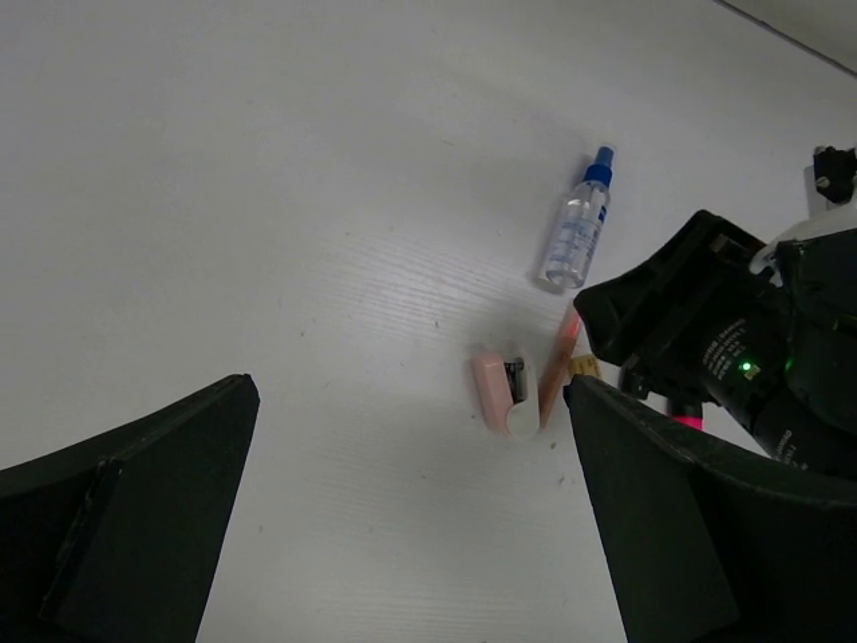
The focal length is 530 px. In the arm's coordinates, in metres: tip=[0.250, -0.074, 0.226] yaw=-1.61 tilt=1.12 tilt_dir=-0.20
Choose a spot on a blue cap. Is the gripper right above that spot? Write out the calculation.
Blue cap: pixel (599, 173)
Where the gripper would land: (321, 415)
Gap right in the picture ≈ 0.216 m
Gap up in the picture ≈ 0.199 m
Picture right, in the arm's axes = (cos(yaw), sin(yaw)) = (cos(-1.61), sin(-1.61)) = (-0.039, -0.999)
Picture up, in the arm's axes = (-sin(yaw), cos(yaw)) = (0.999, -0.039)
Move = gap right × picture right + gap up × picture up = 0.216 × (-0.039, -0.999) + 0.199 × (0.999, -0.039) = (0.190, -0.224) m
Goal = tip + move = (0.250, -0.074) + (0.190, -0.224) = (0.440, -0.298) m
Length of the move = √(0.190² + (-0.224)²) = 0.294 m
Lined up (within 0.02 m)? 0.294 ≥ 0.02, so no
